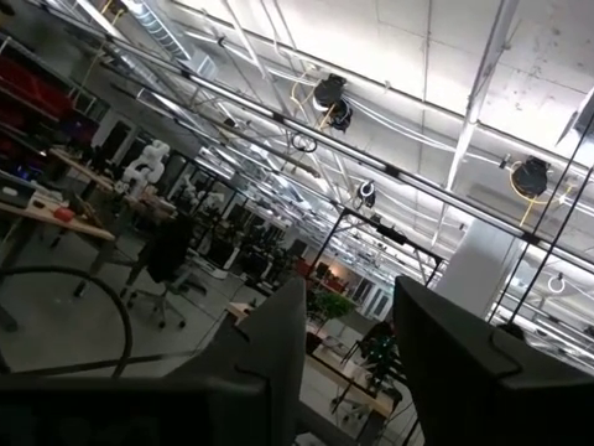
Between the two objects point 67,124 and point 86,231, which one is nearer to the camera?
point 86,231

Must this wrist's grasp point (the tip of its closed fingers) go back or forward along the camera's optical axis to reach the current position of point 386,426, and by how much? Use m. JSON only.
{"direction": "forward", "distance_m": 2.401}

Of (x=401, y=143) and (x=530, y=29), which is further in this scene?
(x=401, y=143)

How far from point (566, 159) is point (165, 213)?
3628mm

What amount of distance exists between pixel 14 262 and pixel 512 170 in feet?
13.246

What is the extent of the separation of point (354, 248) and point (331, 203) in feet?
3.541

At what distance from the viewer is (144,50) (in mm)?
4728

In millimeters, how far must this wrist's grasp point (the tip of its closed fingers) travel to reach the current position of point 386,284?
4243

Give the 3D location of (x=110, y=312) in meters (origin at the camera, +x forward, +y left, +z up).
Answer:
(3.550, 1.635, -0.789)

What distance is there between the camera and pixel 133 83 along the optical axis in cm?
504.4

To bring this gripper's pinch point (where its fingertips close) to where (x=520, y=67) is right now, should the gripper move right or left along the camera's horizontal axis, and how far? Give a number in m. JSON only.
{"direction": "right", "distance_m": 1.491}

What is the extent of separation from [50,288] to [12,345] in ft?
3.239

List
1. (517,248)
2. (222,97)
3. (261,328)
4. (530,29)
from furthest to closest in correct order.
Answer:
1. (222,97)
2. (517,248)
3. (530,29)
4. (261,328)

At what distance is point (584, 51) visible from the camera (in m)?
2.259

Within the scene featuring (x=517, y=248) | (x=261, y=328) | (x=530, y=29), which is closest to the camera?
(x=261, y=328)

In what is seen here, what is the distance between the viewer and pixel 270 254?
488.5cm

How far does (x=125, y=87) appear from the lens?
5011 mm

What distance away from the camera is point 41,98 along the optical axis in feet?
14.215

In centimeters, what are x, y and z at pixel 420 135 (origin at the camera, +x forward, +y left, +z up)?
(401.0, -124.9, 88.3)

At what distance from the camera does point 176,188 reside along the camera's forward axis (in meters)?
5.020

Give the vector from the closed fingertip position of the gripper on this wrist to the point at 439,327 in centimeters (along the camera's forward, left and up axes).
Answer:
(-3.5, -1.3, 0.0)

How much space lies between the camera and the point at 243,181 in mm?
5229

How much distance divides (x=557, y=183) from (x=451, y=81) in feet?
4.335

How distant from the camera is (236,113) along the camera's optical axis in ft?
17.399

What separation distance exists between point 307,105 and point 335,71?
2.959ft

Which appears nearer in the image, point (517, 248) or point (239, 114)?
point (517, 248)

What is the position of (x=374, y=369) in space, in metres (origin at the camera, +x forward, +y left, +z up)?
(2.755, -0.540, -1.020)
